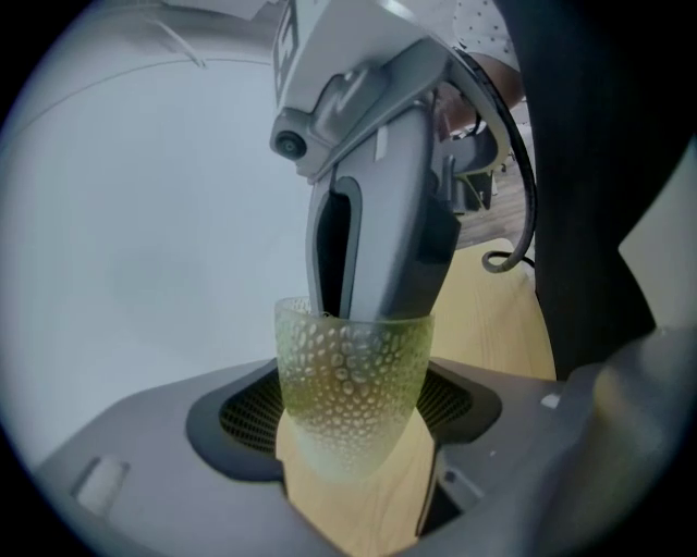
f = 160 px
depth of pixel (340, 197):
9.7 cm.
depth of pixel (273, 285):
49.8 cm.
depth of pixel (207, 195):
36.8 cm.
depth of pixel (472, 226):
128.6 cm.
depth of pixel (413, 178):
5.0 cm.
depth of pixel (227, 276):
39.3 cm.
